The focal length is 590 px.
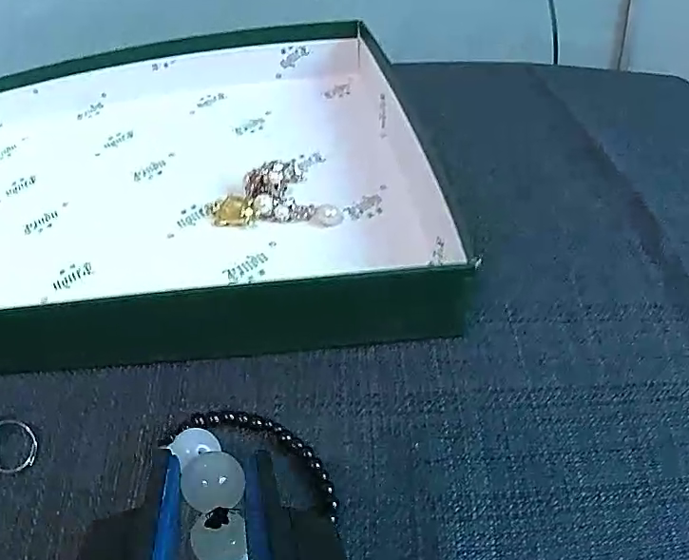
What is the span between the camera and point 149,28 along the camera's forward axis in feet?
1.20

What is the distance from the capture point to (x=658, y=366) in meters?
0.19

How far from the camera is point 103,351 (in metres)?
0.18

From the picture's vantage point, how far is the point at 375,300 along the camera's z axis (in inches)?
7.15

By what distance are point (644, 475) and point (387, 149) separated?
188mm

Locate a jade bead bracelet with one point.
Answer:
(214, 477)

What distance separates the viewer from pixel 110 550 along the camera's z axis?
78 mm

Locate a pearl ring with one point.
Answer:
[0, 441]

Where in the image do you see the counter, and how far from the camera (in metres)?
(641,453), 0.169 metres

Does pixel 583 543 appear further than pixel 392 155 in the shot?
No

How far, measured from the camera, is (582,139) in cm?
29.9

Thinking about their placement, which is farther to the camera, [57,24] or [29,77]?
[57,24]

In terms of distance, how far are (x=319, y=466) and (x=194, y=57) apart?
0.838ft

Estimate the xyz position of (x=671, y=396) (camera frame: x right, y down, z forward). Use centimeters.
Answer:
(12.0, 3.8, 18.4)

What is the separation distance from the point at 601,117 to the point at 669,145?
45mm

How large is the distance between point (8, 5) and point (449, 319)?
1.183ft

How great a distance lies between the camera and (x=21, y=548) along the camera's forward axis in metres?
0.14

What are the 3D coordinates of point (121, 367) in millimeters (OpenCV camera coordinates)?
(-77, 30, 191)

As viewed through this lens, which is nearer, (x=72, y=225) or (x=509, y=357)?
(x=509, y=357)

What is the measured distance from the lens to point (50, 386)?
0.18 metres
